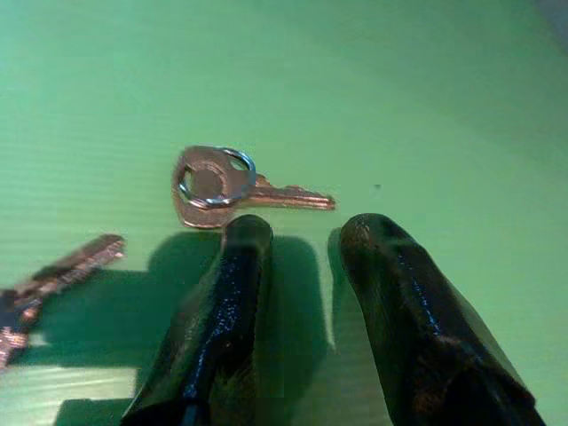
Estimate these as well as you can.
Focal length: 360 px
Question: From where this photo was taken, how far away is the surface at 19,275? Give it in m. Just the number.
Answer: 0.086

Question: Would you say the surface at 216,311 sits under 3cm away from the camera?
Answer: No

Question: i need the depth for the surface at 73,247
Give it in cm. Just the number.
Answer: 9.4

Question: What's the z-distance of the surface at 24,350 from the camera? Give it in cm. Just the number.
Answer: 8.0

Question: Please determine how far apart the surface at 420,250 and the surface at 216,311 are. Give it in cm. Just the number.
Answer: 4.4

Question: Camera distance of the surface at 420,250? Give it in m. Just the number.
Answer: 0.077

